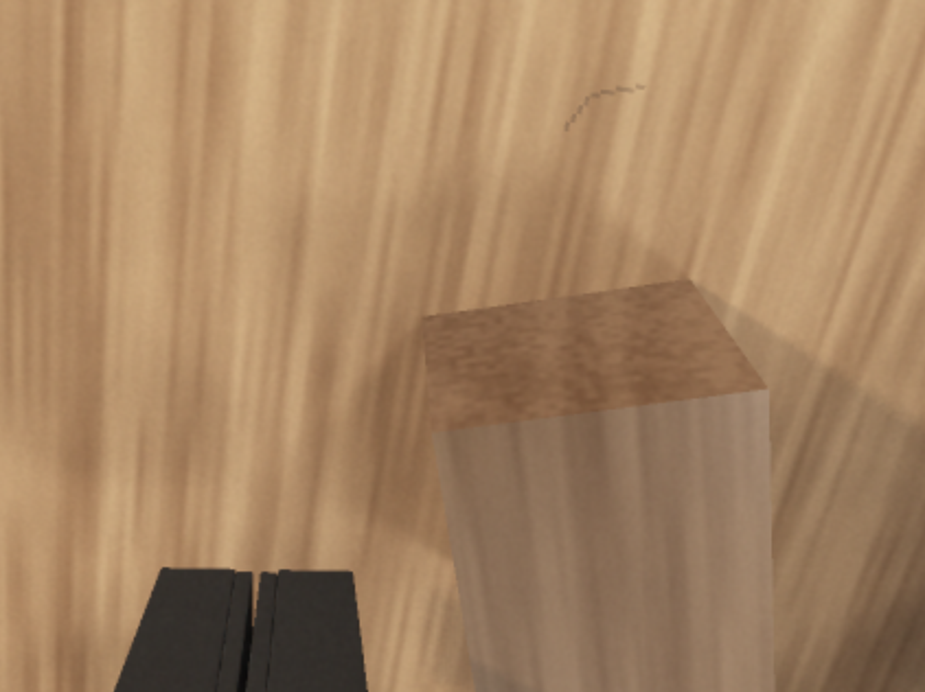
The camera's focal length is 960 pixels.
Does the ray from the fingers go within 5 centimetres of pixel (389,309)?
=> yes
How far apart are the fingertips and pixel (759,119)?
=> 8.4 centimetres
lateral delta fingertips to the block
=> 3.8 centimetres right
Please estimate how far pixel (389,309) lies ahead of the gripper tips along its pointing axis.
=> 2.0 centimetres
